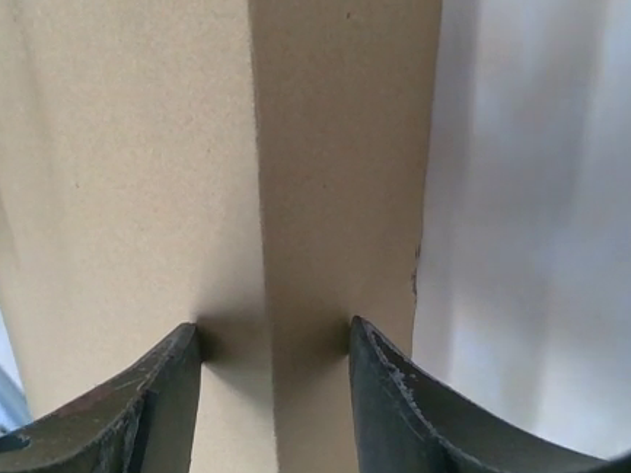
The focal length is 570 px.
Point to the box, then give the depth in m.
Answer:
(115, 120), 0.136 m

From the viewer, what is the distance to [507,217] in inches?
5.63

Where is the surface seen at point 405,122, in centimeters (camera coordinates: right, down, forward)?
(2.2, -2.7, 14.0)

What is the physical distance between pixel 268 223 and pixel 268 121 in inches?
0.78

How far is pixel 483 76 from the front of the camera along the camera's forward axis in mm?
137

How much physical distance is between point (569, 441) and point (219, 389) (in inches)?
3.58

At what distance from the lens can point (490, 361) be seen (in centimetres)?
15.9

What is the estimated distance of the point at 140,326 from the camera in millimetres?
163

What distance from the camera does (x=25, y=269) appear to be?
22.0cm

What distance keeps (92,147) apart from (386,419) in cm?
10.3

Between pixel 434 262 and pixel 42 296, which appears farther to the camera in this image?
pixel 42 296

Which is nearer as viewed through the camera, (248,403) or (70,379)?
(248,403)

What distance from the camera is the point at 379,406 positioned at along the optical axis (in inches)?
4.03

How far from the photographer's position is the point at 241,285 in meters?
0.122

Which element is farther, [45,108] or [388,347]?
[45,108]

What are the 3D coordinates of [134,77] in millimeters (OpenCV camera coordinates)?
(-40, -35, 125)

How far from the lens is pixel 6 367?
70.2 cm

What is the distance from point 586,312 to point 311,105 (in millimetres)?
81
